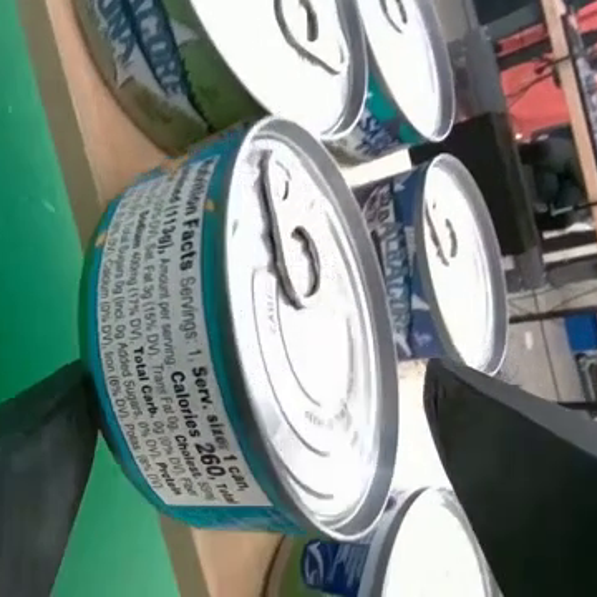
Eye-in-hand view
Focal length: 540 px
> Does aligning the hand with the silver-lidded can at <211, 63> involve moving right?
no
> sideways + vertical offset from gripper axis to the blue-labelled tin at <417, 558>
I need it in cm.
right 3.8 centimetres and down 5.5 centimetres
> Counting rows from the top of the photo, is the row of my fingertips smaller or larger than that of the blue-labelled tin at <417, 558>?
smaller
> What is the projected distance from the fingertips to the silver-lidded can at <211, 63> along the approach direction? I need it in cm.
roughly 2.8 centimetres
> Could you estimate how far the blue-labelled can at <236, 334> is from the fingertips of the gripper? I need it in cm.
roughly 2.9 centimetres
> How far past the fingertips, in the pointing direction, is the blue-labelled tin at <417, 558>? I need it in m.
roughly 0.008 metres
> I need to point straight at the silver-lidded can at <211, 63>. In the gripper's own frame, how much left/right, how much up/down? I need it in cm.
left 1.3 centimetres and up 6.1 centimetres
